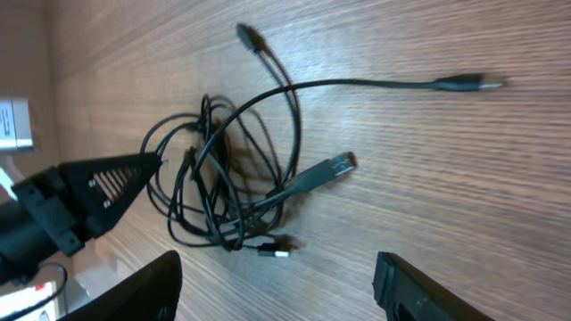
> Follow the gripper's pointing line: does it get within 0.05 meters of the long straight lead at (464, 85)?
no
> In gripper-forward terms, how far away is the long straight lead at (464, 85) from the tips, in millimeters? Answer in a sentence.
Looking down the gripper's axis, the fingertips are behind the long straight lead at (464, 85) by 79 millimeters.
